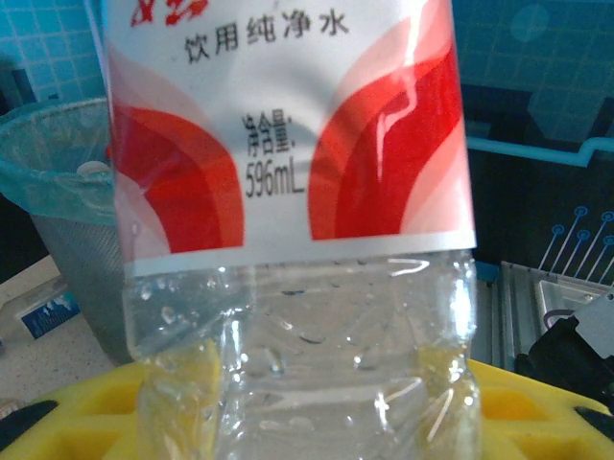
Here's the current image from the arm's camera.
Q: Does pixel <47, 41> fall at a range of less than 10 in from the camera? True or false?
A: false
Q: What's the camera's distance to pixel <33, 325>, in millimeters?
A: about 476 mm
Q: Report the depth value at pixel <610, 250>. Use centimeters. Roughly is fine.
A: about 60 cm
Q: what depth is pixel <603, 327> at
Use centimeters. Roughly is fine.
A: about 32 cm
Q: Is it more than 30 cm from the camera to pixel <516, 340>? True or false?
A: true
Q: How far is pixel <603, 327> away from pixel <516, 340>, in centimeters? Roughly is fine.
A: about 23 cm
